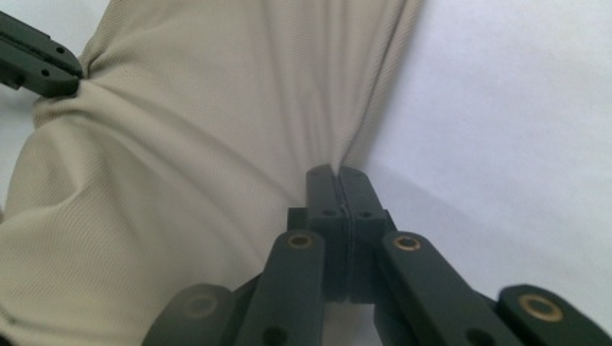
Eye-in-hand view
Compute the depth of the fabric @ 179,160 in camera coordinates. I need it in cm.
Answer:
12.1 cm
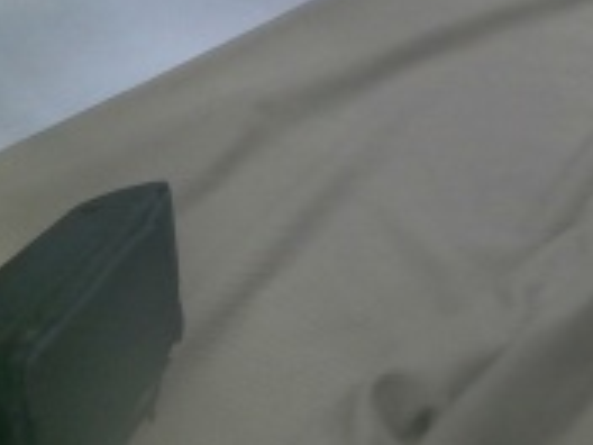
Compute the depth of the point at 352,143 in camera coordinates. I need it in cm.
Answer:
22.6 cm
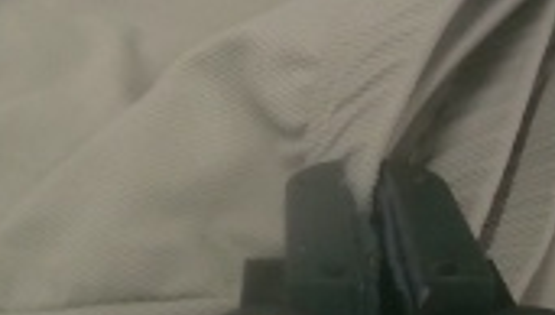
Compute the depth of the point at 73,66 in camera coordinates. I need it in cm.
Answer:
22.1 cm
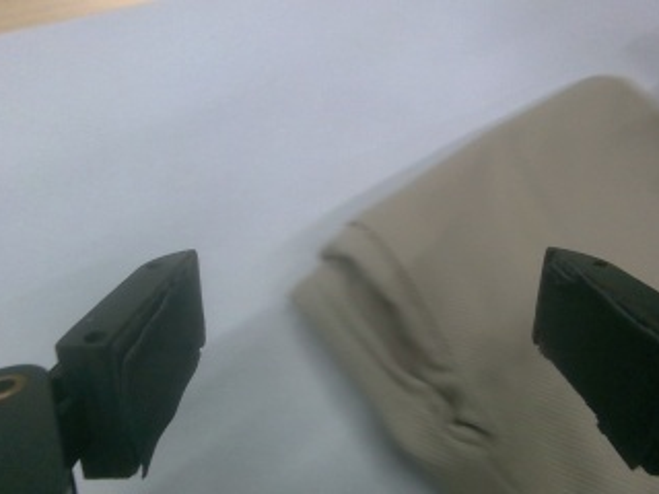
Compute the depth of the point at 641,268 in camera coordinates. I need it in cm.
Answer:
16.7 cm
